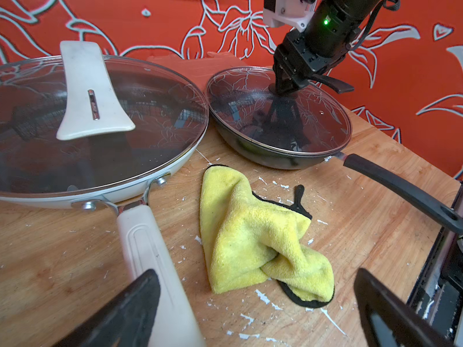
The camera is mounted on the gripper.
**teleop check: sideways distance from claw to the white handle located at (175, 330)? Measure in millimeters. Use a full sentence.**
Taken left-right from the claw, the white handle located at (175, 330) is located 53 mm to the left.

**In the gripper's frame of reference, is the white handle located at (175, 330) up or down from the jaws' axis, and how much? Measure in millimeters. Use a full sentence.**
The up/down offset of the white handle located at (175, 330) from the tool axis, in the gripper's own frame, is 60 mm down.

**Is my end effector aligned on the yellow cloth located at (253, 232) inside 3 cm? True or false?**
false

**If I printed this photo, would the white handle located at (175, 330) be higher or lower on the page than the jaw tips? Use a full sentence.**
In the photo, the white handle located at (175, 330) appears lower than the jaw tips.

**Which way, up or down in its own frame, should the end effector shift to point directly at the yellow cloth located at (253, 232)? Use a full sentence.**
To aim directly at the yellow cloth located at (253, 232), the end effector must shift, in its own frame, down.

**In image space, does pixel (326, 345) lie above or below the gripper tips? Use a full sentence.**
In the image, pixel (326, 345) is below the gripper tips.

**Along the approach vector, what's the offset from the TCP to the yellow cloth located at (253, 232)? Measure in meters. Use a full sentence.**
The forward offset of the yellow cloth located at (253, 232) from the gripper's fingertips along the gripper's axis is 0.100 m.

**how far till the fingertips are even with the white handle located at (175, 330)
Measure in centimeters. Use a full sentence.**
Along where the gripper points, the separation between its tips and the white handle located at (175, 330) is 0.7 cm.

